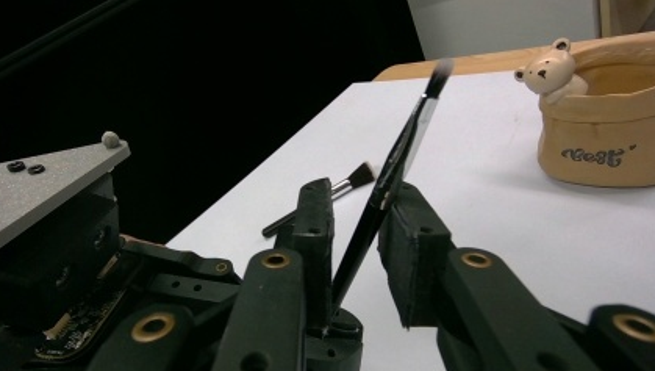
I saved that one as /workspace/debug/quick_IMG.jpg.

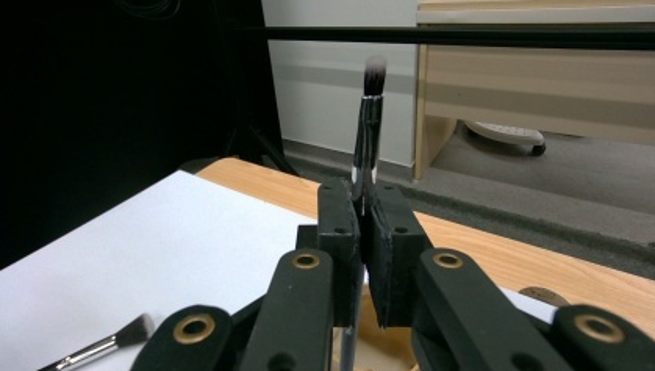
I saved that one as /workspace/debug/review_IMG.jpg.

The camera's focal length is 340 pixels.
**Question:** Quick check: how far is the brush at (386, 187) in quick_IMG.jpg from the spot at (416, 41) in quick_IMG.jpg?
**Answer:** Roughly 64.9 inches.

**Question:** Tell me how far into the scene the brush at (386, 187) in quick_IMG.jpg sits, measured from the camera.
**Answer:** Roughly 3.5 inches.

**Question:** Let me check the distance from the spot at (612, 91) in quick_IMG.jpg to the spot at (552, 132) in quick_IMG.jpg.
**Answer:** Roughly 2.3 inches.

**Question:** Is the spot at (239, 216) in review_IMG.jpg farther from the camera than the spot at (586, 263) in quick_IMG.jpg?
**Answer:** Yes.

